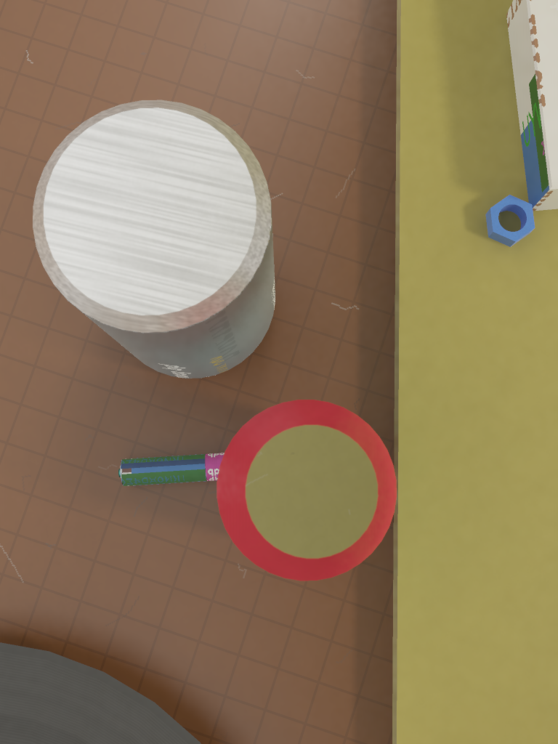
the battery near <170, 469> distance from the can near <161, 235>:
12.8cm
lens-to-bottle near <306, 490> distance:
20.9cm
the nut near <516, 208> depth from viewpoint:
35.6cm
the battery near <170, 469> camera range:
35.3cm
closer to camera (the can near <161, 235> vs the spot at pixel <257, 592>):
the can near <161, 235>
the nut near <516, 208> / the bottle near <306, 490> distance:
19.2cm
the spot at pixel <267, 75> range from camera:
38.2cm
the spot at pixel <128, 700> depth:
33.2cm
